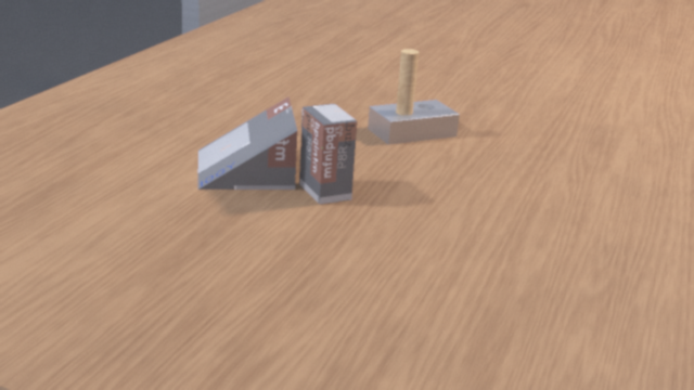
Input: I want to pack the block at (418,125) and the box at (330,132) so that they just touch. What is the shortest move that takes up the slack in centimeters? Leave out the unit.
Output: 11.1
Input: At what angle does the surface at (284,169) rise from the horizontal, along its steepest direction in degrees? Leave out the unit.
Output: 90
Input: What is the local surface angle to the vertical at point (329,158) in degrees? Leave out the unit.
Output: 0
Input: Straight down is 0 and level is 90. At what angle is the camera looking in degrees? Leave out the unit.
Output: 65
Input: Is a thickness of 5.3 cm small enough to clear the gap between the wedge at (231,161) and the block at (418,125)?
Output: yes
